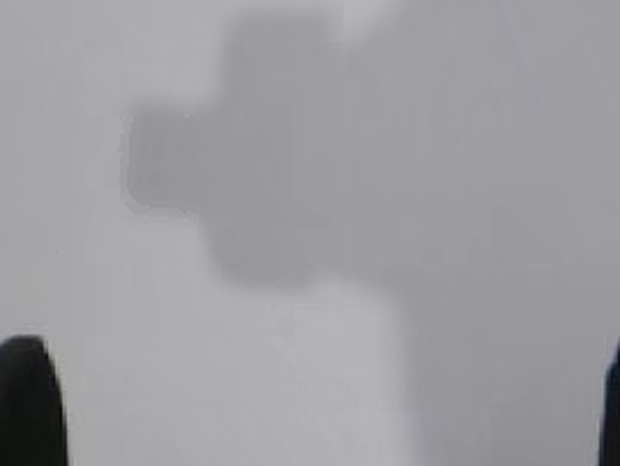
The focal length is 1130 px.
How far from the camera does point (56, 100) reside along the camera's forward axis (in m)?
0.202

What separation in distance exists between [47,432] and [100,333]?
0.092 meters

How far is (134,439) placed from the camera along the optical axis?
208mm

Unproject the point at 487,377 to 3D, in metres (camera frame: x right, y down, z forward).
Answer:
(0.031, 0.025, 0.196)

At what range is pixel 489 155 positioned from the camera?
7.50 inches

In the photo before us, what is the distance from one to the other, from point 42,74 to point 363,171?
0.196 feet

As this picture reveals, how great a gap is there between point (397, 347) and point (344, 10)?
59 mm

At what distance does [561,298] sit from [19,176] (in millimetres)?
98

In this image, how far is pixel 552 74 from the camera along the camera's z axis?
187 mm

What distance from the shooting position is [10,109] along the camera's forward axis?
0.203 meters

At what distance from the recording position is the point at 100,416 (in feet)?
0.683

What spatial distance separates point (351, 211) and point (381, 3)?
36mm

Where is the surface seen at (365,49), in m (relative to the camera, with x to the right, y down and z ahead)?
(0.009, -0.031, 0.191)

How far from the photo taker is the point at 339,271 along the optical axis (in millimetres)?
197

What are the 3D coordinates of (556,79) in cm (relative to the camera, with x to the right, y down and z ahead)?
(4.1, -2.6, 18.7)

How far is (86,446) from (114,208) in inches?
1.73

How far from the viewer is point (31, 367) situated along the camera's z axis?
11.1cm

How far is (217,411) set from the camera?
20.4 cm
